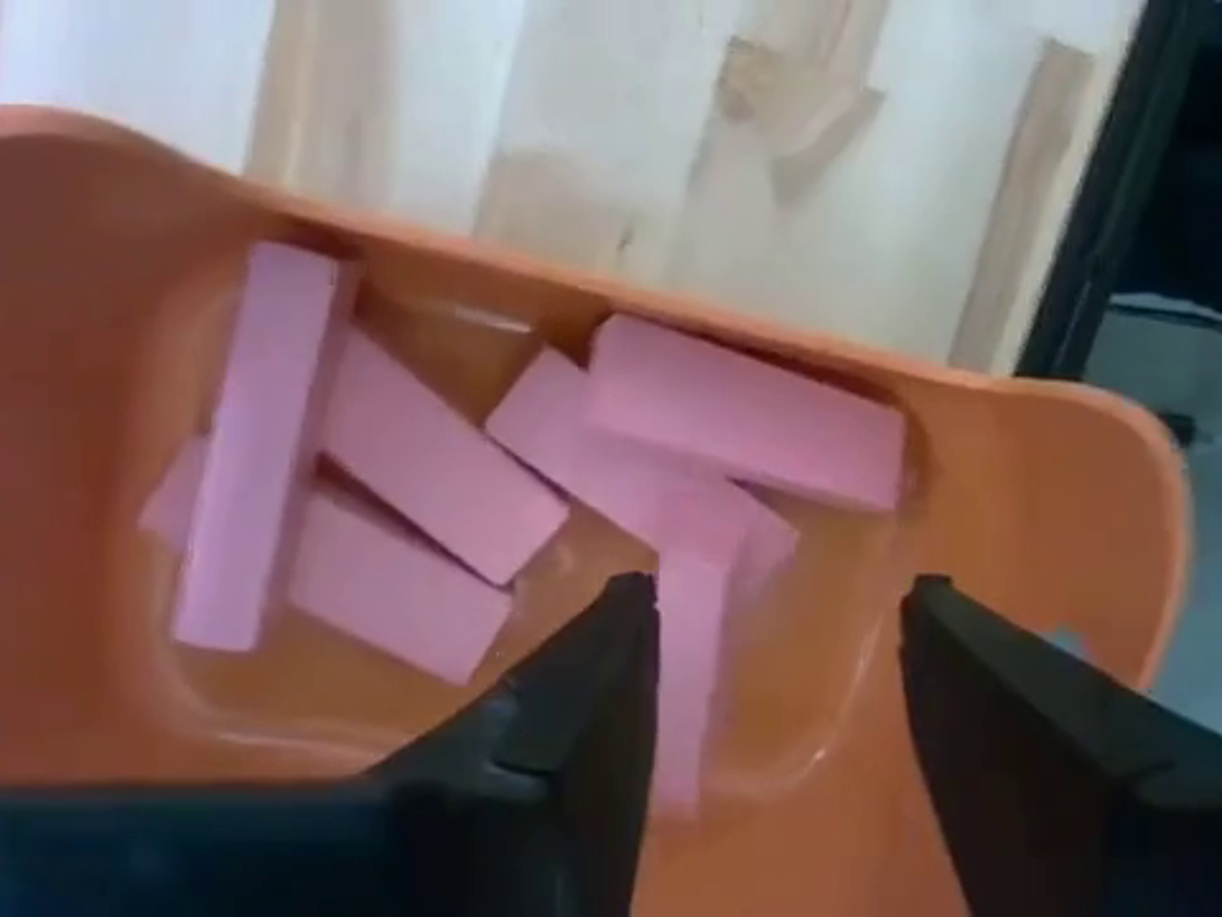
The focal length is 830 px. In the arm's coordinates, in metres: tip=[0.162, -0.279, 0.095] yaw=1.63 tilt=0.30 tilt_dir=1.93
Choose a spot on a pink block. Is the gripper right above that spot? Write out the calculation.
Pink block: pixel (759, 424)
Spot straight below the gripper: (655, 466)
Offset right in the picture ~ 0.021 m
Offset up in the picture ~ 0.010 m
Picture right, in the arm's axes = (cos(yaw), sin(yaw)) = (cos(1.63), sin(1.63)) = (-0.059, 0.998)
Picture up, in the arm's axes = (-sin(yaw), cos(yaw)) = (-0.998, -0.059)
Move = offset right * picture right + offset up * picture up = 0.021 * (-0.059, 0.998) + 0.010 * (-0.998, -0.059) = (-0.011, 0.020) m
Target = tip + move = (0.162, -0.279) + (-0.011, 0.020) = (0.151, -0.259) m
Length of the move = sqrt((-0.011)**2 + 0.020**2) = 0.023 m
Lined up (within 0.02 m)? 0.023 >= 0.02, so no
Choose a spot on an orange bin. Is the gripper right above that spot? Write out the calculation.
Orange bin: pixel (70, 238)
Spot straight below the gripper: (655, 466)
Offset right in the picture ~ -0.095 m
Offset up in the picture ~ 0.049 m
Picture right, in the arm's axes = (cos(yaw), sin(yaw)) = (cos(1.63), sin(1.63)) = (-0.059, 0.998)
Picture up, in the arm's axes = (-sin(yaw), cos(yaw)) = (-0.998, -0.059)
Move = offset right * picture right + offset up * picture up = -0.095 * (-0.059, 0.998) + 0.049 * (-0.998, -0.059) = (-0.043, -0.098) m
Target = tip + move = (0.162, -0.279) + (-0.043, -0.098) = (0.119, -0.377) m
Length of the move = sqrt((-0.043)**2 + (-0.098)**2) = 0.107 m
Lined up (within 0.02 m)? 0.107 >= 0.02, so no
